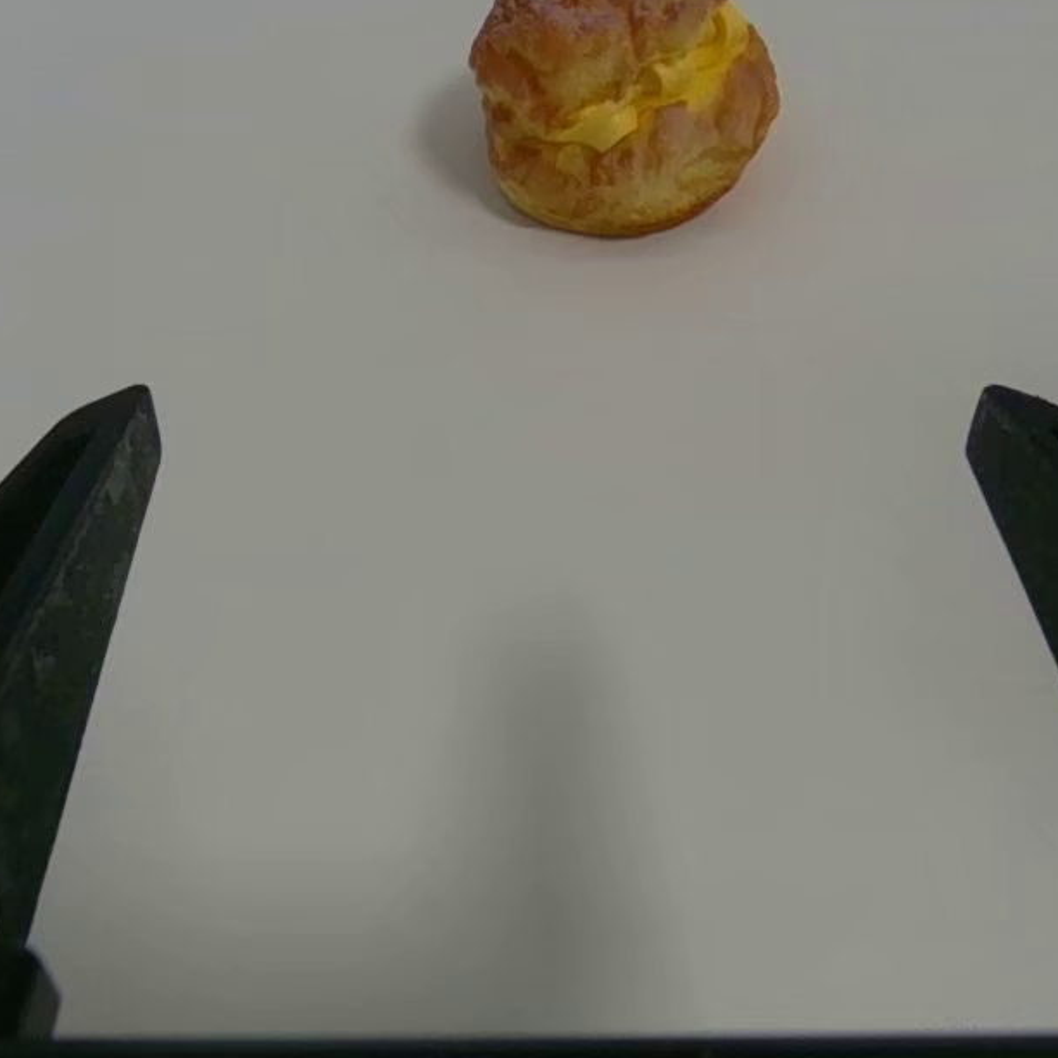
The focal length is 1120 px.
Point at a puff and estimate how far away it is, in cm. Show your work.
Position in the image: (623, 80)
Endpoints: (491, 5), (740, 176)
Span in the image = sqrt((740 - 491)^2 + (176 - 5)^2) = 302 px
Real span ≈ 7.5 cm
Distance from the camera = focal length * real span / span in the image = 1120 * 7.5 / 302 = 27.8 cm
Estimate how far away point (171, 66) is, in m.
0.347
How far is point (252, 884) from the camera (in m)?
0.194
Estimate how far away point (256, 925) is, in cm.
18.9
